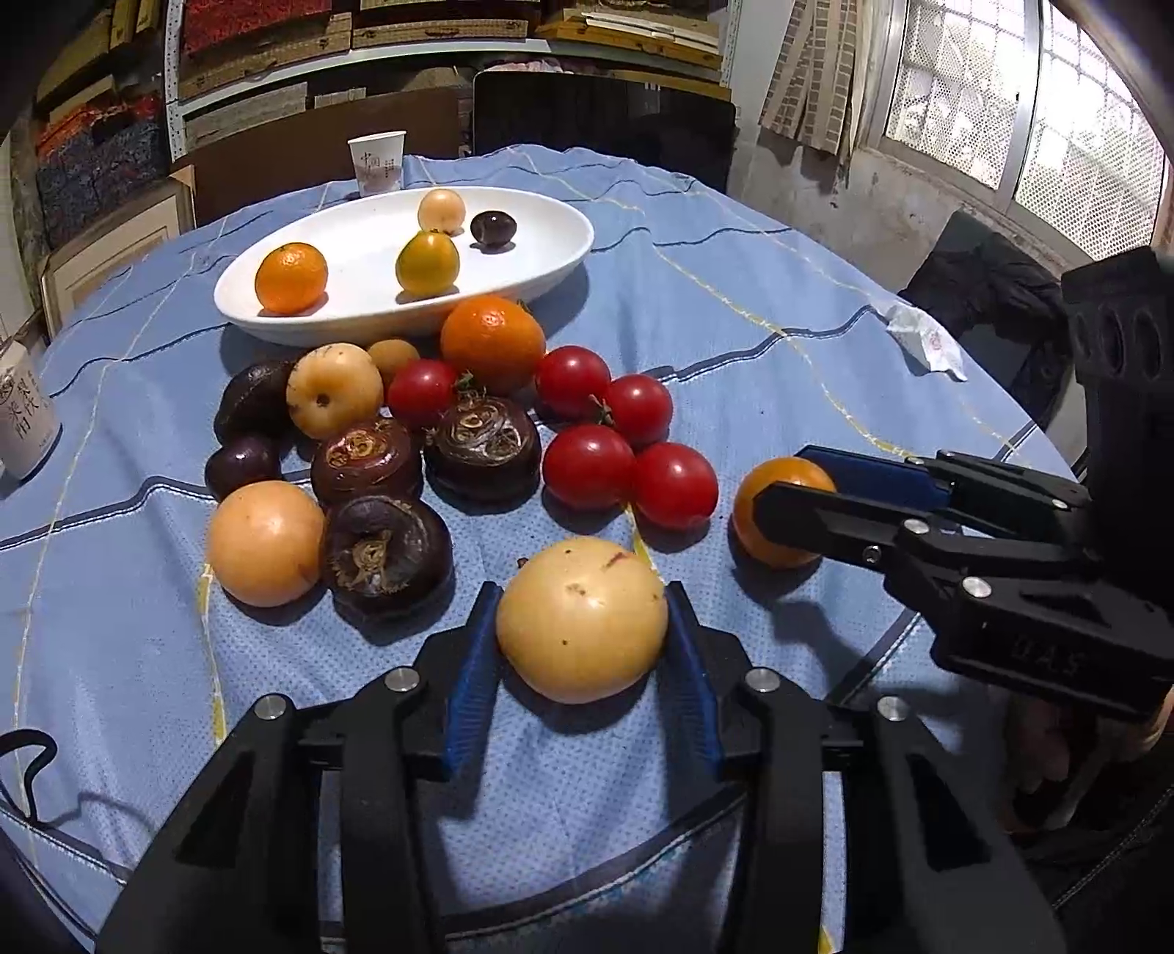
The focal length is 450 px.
Q: Would a depth camera at this viewpoint give the tan round fruit at [585, 610] a greater depth reading than the pale yellow fruit at [336, 385]?
1: no
2: yes
A: 1
Q: If the tan round fruit at [585, 610] shifted slightly left in the frame, would the horizontal distance between the tan round fruit at [585, 610] and the pale yellow fruit at [336, 385] shrink?
1: no
2: yes
A: 2
Q: With the origin at the tan round fruit at [585, 610] and x increasing to the right in the image, is the paper cup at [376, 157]'s x coordinate positive or negative?
1: negative
2: positive
A: 1
Q: If a photographer sorted just the tan round fruit at [585, 610] and the paper cup into near and far layers, would the paper cup go in the background or the foreground?
1: the background
2: the foreground
A: 1
Q: Going from the bottom of the image toward the top, which do you get to later: the tan round fruit at [585, 610] or the pale yellow fruit at [336, 385]?
1: the pale yellow fruit
2: the tan round fruit
A: 1
Q: If the camera pans left, does the pale yellow fruit at [336, 385] leave the frame later or earlier than whatever is at the centre right now?
1: earlier
2: later
A: 2
